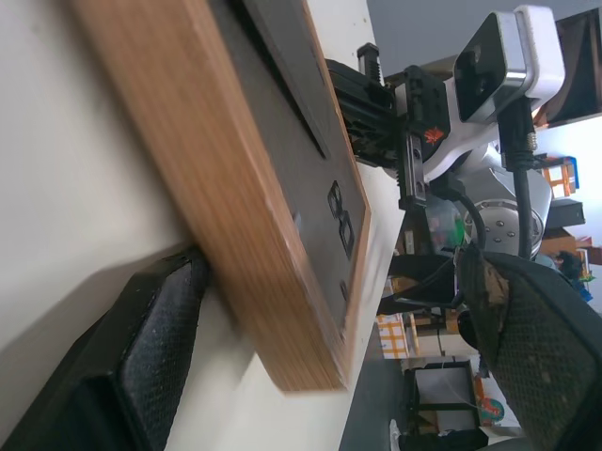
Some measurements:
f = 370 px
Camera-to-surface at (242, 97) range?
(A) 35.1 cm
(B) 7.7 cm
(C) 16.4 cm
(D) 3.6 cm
(B) 7.7 cm
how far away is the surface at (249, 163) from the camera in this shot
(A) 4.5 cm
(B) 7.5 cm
(B) 7.5 cm
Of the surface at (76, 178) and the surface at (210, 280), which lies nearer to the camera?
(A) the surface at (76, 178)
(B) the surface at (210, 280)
(A) the surface at (76, 178)
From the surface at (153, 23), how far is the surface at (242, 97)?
2.0 cm
